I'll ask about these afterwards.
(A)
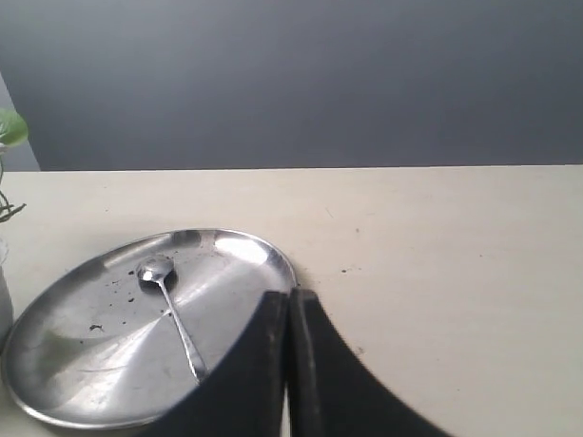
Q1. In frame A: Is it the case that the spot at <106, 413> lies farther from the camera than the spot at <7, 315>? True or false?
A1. False.

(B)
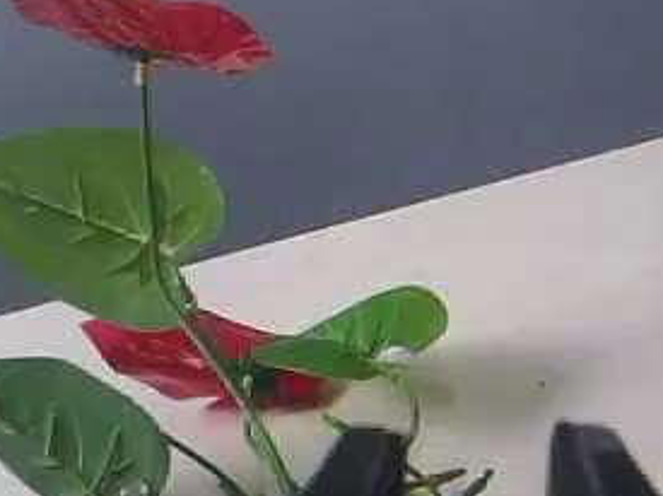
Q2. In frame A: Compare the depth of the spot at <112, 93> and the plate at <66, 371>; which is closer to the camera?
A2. The plate at <66, 371>.

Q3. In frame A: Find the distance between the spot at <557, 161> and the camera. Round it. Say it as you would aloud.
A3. Ninety-two centimetres.

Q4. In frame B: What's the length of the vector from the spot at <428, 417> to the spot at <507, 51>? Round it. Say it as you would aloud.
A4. Fifty-three centimetres.

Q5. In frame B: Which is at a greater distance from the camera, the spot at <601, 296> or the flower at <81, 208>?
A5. The spot at <601, 296>.

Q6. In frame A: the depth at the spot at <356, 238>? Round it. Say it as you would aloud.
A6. Fifty-two centimetres.

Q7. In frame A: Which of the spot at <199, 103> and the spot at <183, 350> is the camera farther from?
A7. The spot at <199, 103>.

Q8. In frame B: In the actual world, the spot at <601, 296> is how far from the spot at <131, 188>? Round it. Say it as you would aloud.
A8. Twenty-two centimetres.

